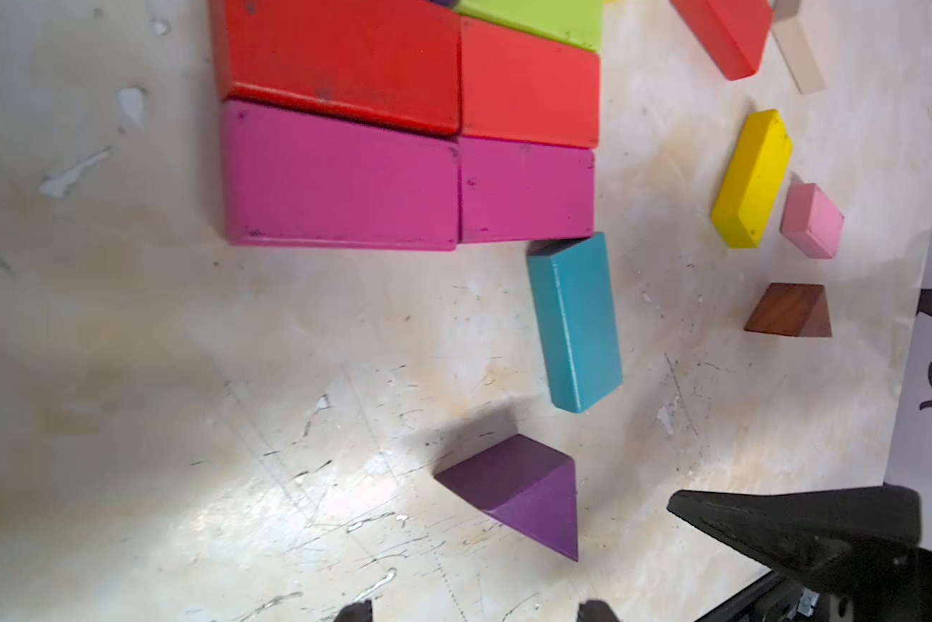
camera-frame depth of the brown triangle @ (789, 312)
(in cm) 28.6 cm
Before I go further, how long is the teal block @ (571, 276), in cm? 6.2 cm
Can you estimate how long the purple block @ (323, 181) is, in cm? 6.1 cm
